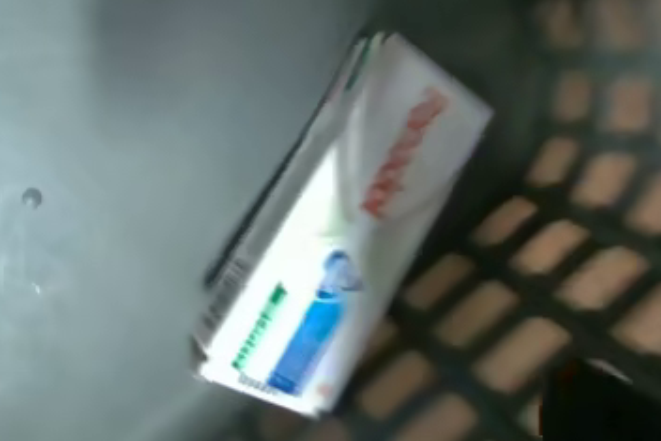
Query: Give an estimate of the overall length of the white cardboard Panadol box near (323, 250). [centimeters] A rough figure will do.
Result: That's around 13 cm.
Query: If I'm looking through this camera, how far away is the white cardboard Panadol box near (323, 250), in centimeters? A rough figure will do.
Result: The white cardboard Panadol box near (323, 250) sits about 20 cm away.
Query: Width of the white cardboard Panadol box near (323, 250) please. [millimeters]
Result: Around 55 mm across.
